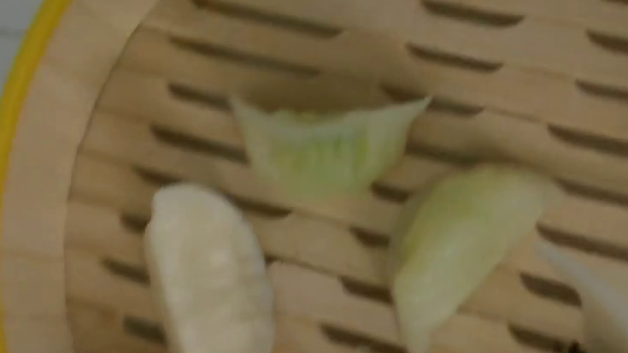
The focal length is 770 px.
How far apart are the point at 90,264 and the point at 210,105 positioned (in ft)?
0.198

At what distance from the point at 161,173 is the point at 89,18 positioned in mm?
49

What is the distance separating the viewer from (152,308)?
0.760 ft

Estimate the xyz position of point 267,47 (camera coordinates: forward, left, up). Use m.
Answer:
(0.240, 0.014, 0.039)

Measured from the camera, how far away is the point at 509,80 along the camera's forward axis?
0.219 meters

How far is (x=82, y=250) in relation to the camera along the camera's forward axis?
0.240 meters

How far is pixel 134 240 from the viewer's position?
0.237 m

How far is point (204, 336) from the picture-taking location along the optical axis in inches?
8.59

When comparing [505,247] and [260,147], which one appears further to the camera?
[260,147]

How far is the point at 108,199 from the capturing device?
9.52 inches

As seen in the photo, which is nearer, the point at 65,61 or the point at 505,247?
the point at 505,247

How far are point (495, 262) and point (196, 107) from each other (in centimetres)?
10.3

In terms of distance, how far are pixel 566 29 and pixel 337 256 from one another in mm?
91

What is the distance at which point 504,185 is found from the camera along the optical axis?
19.8cm

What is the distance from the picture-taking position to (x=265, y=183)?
0.757 ft

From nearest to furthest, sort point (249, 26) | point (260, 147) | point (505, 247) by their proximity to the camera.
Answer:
point (505, 247)
point (260, 147)
point (249, 26)

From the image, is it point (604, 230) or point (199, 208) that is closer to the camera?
point (604, 230)

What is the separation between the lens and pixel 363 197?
22.2 cm

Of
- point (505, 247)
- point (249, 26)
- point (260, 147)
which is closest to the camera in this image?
point (505, 247)

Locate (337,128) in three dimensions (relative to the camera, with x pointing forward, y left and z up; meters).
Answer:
(0.212, -0.006, 0.013)

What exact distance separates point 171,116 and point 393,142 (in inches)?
2.82

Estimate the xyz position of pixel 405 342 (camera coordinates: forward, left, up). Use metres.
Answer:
(0.205, -0.024, -0.045)
